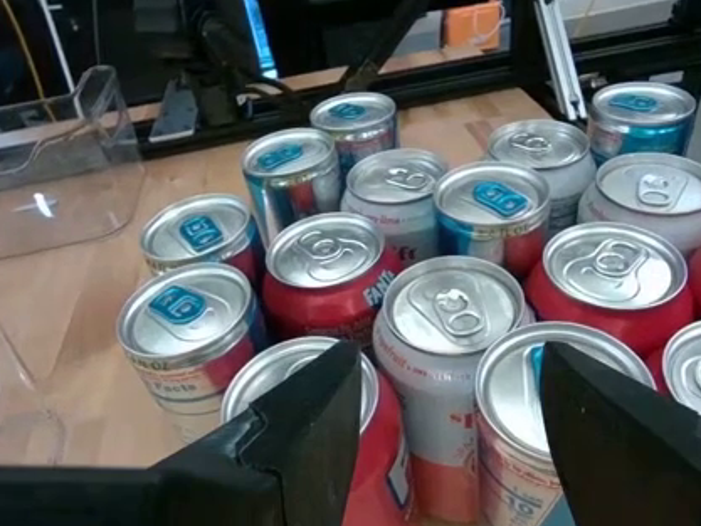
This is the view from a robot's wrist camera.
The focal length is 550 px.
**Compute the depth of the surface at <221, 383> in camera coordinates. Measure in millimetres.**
202

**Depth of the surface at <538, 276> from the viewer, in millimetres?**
222

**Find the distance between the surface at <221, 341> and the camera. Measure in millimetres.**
196

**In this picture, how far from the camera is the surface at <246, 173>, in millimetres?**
291

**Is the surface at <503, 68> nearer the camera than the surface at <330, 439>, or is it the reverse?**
surface at <330, 439>

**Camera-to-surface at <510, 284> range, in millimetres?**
207

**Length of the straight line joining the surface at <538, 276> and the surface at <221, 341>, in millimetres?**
129

